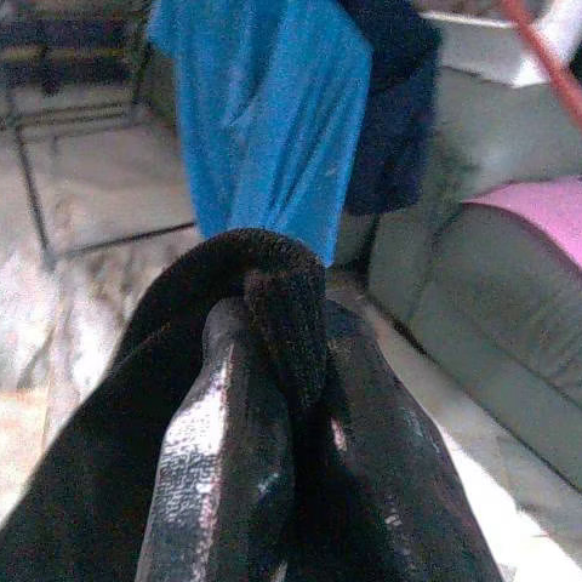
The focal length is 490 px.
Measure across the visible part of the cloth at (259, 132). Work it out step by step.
Actual span ≈ 33.7 cm
Edges: (180, 132), (358, 132)
Span in the image = 358 - 180 = 178 px
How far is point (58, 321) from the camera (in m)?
1.108
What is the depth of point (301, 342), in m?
0.060
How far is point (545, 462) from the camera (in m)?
0.978
